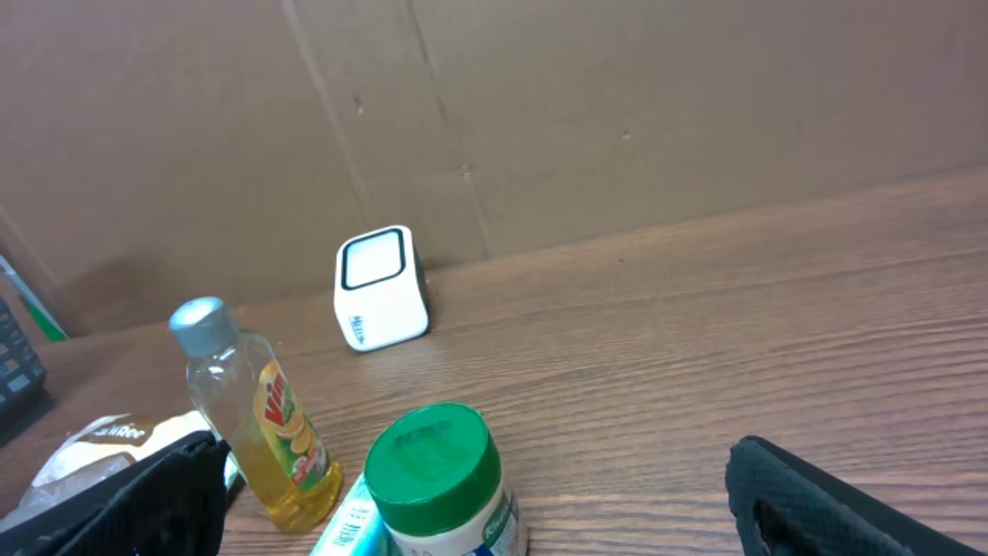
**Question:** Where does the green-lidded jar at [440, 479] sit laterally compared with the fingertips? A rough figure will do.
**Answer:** left: 2 cm

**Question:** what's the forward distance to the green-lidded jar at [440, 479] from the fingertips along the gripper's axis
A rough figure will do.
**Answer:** 10 cm

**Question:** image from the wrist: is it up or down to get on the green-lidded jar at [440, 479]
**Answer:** down

